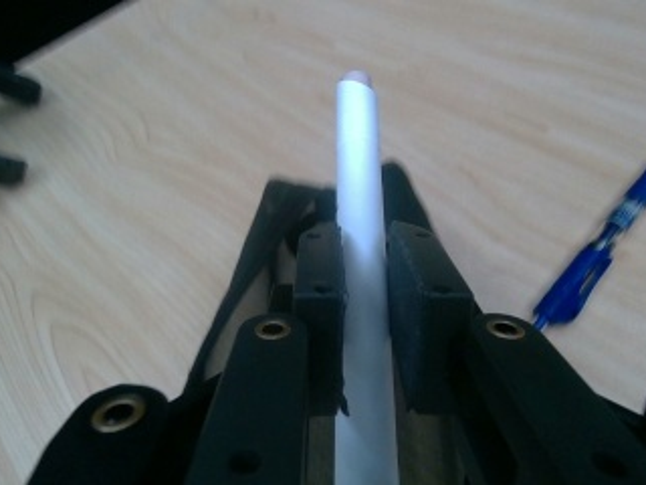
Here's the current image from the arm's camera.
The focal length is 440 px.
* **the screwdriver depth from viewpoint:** No screwdriver in view.
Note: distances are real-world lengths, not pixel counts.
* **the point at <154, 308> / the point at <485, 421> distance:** 20.7 centimetres.
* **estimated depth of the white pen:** 12.1 centimetres.
